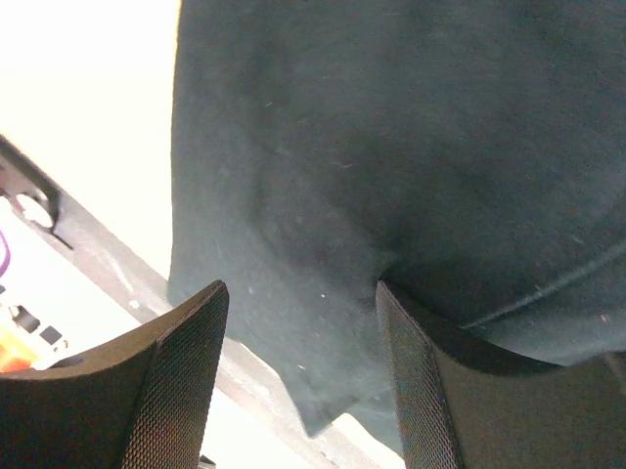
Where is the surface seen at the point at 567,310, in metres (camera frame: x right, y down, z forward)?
(0.073, 0.021, 0.110)

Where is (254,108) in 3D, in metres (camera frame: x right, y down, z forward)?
(-0.019, -0.041, 0.122)

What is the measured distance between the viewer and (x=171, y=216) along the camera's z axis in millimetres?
196

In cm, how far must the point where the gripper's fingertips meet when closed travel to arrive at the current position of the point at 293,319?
5.5

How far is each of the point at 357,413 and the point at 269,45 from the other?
21.5 cm

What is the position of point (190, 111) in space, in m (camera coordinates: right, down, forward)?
(-0.045, -0.045, 0.139)

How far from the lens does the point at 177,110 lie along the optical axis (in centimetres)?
14.2

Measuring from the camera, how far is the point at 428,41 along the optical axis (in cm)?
8.3

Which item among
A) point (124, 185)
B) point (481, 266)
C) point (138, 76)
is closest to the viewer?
point (481, 266)

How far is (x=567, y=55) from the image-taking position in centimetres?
7.3

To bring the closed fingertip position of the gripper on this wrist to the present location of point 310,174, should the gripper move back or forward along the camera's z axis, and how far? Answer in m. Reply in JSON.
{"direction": "back", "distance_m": 0.021}

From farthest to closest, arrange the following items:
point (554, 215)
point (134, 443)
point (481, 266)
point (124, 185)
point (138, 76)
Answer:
point (124, 185), point (138, 76), point (481, 266), point (554, 215), point (134, 443)

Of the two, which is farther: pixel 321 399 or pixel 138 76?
pixel 321 399

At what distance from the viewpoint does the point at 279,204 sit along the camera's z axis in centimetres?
14.6

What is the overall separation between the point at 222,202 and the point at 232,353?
0.160 m

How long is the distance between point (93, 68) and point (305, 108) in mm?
97

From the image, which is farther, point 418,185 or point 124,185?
point 124,185

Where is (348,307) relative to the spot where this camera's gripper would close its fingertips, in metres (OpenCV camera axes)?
(0.020, 0.011, 0.016)

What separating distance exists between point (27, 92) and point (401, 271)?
196 millimetres

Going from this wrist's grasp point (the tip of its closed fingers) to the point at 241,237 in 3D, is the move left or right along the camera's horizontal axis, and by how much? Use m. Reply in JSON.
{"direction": "left", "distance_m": 0.028}

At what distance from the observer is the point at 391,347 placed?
4.78 inches

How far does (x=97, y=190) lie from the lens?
218 mm

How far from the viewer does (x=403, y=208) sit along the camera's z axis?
0.385ft

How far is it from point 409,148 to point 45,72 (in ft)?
0.540

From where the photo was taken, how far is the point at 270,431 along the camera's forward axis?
0.384m

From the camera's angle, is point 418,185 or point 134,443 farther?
point 418,185
